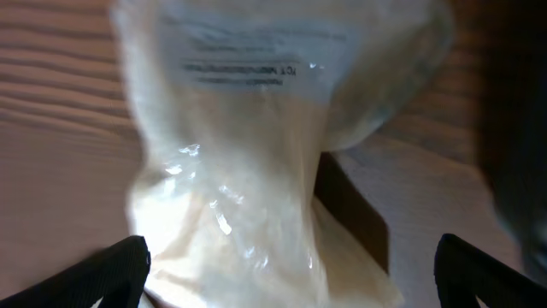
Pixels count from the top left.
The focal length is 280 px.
> Which sits closer to the camera, pixel (52, 29) or pixel (93, 281), in this frame?
Pixel (93, 281)
> Depth to pixel (299, 105), please. Give it in centimeters.
14.1 cm
> What's the front-to-back distance from pixel (240, 87) to pixel (14, 162), relative to the camera? Give it in centimeters.
3.1 cm
> how far away is pixel (172, 219) from the camera in this shot
Give it in centimeters.
16.8 cm
